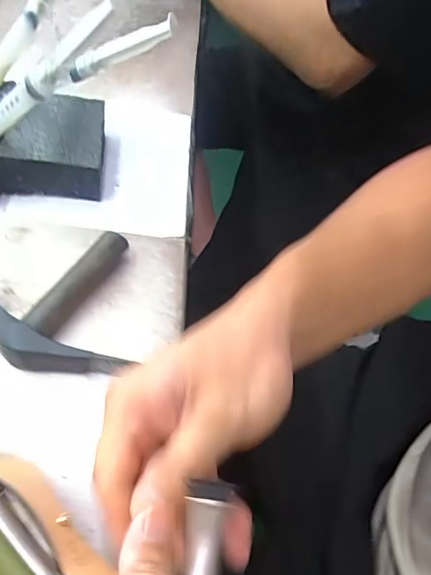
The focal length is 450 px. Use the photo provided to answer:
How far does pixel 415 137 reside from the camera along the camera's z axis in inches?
29.36

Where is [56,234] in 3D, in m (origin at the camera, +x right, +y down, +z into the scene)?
(-0.139, -0.038, 0.395)

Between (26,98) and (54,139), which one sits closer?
(26,98)

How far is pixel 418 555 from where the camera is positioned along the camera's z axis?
296mm

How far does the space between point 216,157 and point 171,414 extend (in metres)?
0.930

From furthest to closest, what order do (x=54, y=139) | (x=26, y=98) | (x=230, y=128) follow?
(x=230, y=128), (x=54, y=139), (x=26, y=98)

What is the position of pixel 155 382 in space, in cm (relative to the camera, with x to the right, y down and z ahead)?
(-3.0, 4.8, 21.3)

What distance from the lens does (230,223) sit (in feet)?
2.582

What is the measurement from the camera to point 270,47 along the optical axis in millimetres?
613

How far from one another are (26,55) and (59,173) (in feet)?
0.460

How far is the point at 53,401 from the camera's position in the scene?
0.971ft

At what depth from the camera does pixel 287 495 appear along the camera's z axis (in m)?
0.396

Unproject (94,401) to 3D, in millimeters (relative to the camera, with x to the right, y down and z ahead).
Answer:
(-85, 81, 297)

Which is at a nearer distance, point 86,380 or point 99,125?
point 86,380

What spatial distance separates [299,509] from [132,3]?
24.94 inches

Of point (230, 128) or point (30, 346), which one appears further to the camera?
point (230, 128)

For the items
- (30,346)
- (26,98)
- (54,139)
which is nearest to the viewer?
(30,346)

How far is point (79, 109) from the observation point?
45.8 centimetres

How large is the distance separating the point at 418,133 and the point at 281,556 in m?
0.595

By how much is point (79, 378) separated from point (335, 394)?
0.877 feet

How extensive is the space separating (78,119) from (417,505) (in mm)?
421

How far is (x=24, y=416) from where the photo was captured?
28.9 cm

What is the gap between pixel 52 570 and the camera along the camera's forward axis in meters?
0.155
